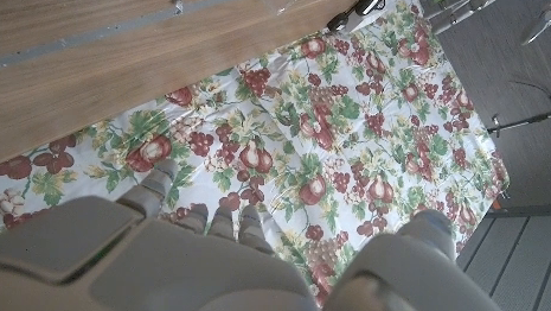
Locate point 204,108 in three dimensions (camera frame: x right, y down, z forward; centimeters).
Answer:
(-17.5, -10.4, 65.3)

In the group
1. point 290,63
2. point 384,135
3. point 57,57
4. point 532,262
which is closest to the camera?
point 57,57

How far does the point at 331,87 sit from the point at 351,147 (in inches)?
7.16

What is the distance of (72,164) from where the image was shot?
520 millimetres

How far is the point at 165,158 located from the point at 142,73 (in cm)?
16.9

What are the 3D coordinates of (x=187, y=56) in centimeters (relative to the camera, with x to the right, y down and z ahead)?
(-16.8, -17.2, 51.2)

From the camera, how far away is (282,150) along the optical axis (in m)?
0.710

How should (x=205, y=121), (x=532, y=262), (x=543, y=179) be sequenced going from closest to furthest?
(x=205, y=121) → (x=532, y=262) → (x=543, y=179)

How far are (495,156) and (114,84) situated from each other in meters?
1.344

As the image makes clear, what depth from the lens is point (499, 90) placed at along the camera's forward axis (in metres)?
1.707

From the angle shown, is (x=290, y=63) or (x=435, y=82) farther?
(x=435, y=82)

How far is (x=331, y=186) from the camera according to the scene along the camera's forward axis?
29.60 inches

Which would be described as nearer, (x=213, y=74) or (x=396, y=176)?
(x=213, y=74)

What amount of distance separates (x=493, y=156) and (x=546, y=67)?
0.887m

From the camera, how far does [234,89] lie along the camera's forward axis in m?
0.710

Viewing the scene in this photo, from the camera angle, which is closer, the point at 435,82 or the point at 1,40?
the point at 1,40

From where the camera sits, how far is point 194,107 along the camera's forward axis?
2.100 ft

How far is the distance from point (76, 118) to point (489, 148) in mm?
1374

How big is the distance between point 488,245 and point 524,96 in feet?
3.035

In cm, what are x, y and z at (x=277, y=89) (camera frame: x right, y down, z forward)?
(0.5, -16.6, 74.4)

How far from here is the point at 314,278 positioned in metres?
0.677

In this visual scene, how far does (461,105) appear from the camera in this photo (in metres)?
1.069

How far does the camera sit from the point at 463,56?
5.671ft
